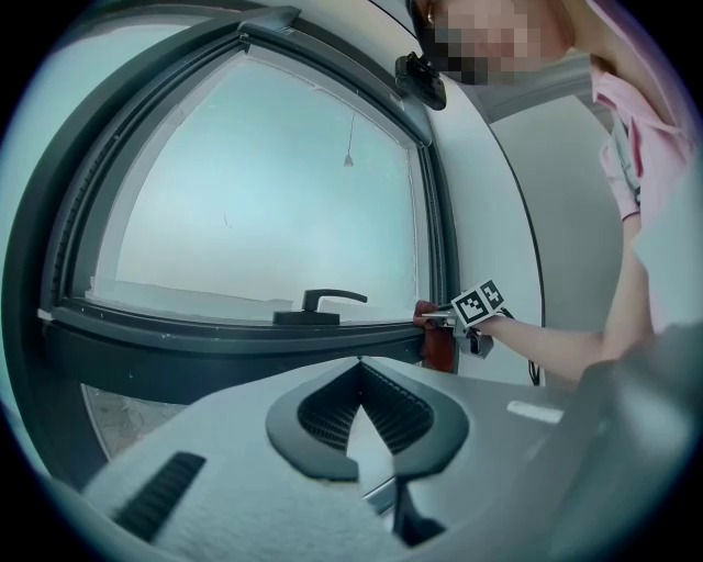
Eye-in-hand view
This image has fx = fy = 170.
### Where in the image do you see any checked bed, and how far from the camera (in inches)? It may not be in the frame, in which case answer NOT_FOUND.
NOT_FOUND

### How much is the distance from the spot at (x=267, y=225) to the spot at (x=471, y=186)?
I'd say 27.6 in.

### Under 40 in from the camera, the white wall at (x=483, y=221)? It may not be in the frame, in which case answer NOT_FOUND.
yes

